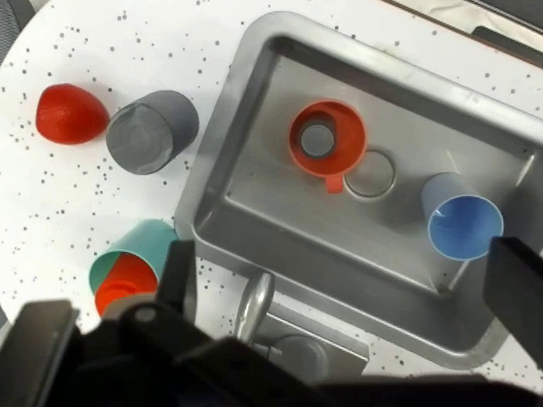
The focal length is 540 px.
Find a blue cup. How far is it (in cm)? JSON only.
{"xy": [464, 226], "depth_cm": 34.8}
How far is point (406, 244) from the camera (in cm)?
43.0
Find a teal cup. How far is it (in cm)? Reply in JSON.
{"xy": [150, 237], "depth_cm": 37.4}
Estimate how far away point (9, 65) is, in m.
0.396
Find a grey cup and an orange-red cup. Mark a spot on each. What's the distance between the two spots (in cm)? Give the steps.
Grey cup: pixel (142, 139), depth ≈ 32.6 cm
Orange-red cup: pixel (354, 142), depth ≈ 37.9 cm
Offset in the image plane ≈ 13.8 cm
Depth offset = 37.9 - 32.6 = 5.3 cm
Total distance = sqrt(offset in the image plane^2 + depth offset^2) = sqrt(13.8^2 + 5.3^2) = 14.8 cm
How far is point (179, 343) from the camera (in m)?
0.101
